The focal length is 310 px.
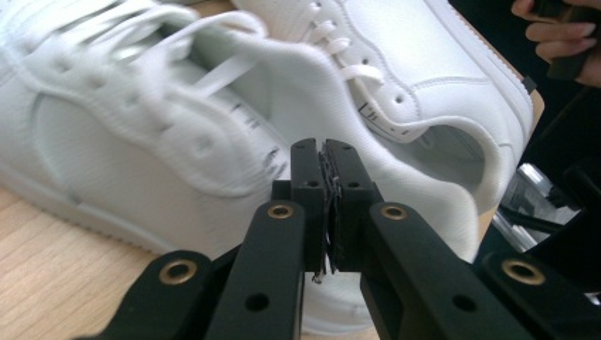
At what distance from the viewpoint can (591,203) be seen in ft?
1.111

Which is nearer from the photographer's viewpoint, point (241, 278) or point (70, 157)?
point (241, 278)

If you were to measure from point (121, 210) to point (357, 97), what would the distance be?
0.141 metres

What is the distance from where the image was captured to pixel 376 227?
7.1 cm

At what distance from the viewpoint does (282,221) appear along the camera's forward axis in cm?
7.3

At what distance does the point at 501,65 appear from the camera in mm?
215

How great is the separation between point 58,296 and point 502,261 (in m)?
0.168

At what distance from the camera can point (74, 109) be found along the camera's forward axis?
128 millimetres

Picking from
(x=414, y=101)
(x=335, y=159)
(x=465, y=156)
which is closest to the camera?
(x=335, y=159)

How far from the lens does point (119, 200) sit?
0.141 metres

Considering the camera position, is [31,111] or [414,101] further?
[414,101]

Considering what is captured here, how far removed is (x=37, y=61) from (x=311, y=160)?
12.3 centimetres

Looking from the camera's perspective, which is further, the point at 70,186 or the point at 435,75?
the point at 435,75

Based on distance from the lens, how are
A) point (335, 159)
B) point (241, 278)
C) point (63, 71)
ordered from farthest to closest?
point (63, 71) > point (335, 159) > point (241, 278)

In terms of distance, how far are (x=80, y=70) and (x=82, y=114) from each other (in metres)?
0.018

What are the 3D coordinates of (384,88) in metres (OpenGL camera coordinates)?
(0.050, 0.047, -0.179)

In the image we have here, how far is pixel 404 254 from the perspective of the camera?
62mm

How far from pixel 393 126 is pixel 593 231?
34.6 centimetres

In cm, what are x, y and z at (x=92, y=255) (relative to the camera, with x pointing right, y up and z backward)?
(-9.9, -4.1, -14.6)

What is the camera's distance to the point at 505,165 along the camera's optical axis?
7.68 inches

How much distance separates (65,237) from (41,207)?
0.019 metres

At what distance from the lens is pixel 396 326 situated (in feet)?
0.219

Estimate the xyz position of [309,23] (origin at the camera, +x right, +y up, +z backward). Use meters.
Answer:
(0.007, 0.093, -0.195)
